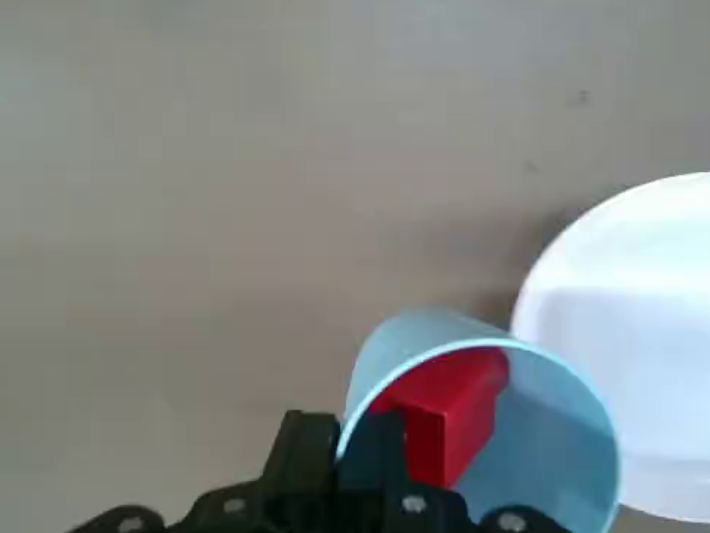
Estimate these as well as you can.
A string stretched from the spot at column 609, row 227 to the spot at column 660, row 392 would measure 93 mm.
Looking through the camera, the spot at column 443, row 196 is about 312 mm away.
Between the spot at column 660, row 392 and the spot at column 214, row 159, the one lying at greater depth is the spot at column 214, row 159.
